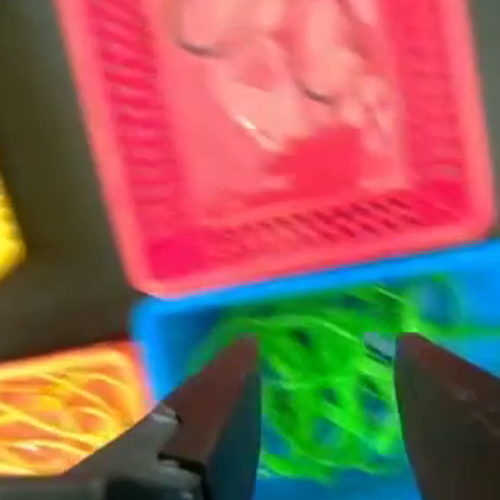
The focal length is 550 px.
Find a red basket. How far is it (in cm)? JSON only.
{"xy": [278, 83], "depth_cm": 21.7}
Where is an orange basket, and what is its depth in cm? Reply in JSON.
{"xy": [16, 417], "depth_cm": 24.7}
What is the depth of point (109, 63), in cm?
17.7
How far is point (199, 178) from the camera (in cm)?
22.6
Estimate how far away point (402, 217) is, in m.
0.188
